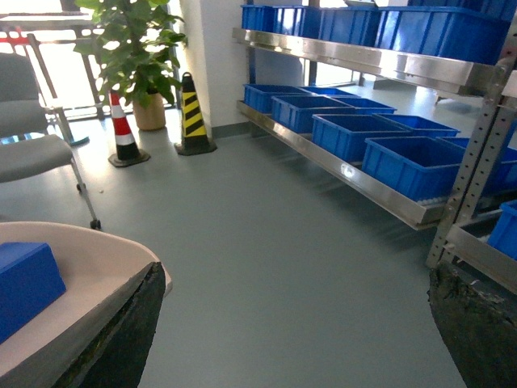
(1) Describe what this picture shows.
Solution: A room with a smooth grey floor has metal shelves of blue bins on the right, a plant and two traffic cones at the back, a grey chair on the left, and a pale, rounded surface with a blue block on it in the lower left, with dark gripper fingers at the bottom.
(2) In image terms, is the tray at column 90, row 259 left of the end effector? Write 1 for yes and 0 for no.
Solution: 1
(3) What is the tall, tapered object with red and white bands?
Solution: It is a traffic cone.
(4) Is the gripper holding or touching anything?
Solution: No, the gripper's dark fingers are apart with nothing between them.
